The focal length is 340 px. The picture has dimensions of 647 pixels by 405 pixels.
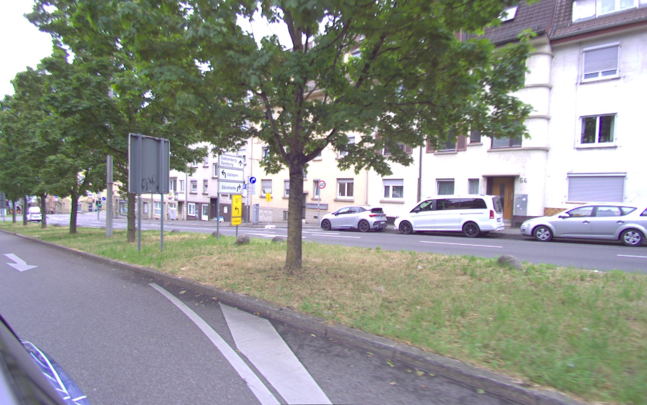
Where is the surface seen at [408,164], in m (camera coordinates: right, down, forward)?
(1.97, -0.79, 7.36)

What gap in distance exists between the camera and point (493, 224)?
47.9 ft

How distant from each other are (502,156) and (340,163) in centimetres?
1296

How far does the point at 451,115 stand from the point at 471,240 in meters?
8.79

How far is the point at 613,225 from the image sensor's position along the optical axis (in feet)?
39.0

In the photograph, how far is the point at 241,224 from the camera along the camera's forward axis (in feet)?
98.8

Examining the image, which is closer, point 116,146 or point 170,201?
point 116,146

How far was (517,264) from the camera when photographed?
6.86 metres

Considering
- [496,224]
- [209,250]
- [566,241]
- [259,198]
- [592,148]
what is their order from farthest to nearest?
[259,198] → [592,148] → [496,224] → [566,241] → [209,250]

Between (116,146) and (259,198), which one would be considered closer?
(116,146)

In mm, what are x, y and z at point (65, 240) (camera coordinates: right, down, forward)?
(-10992, 1640, 14636)

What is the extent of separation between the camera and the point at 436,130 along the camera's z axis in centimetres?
728

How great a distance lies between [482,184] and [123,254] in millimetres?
16815

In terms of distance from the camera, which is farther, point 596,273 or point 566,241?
point 566,241

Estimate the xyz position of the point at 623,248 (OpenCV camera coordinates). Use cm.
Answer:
(953, 144, 1052)

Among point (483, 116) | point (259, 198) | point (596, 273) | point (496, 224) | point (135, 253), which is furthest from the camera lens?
point (259, 198)

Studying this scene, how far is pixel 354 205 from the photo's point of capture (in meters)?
19.9

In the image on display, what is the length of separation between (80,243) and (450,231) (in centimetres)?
1562

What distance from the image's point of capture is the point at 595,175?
51.6ft

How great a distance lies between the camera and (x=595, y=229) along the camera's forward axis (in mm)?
12187

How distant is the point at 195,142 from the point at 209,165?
24.4m

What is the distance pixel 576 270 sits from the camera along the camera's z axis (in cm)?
645

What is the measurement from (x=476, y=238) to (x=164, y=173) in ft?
40.6
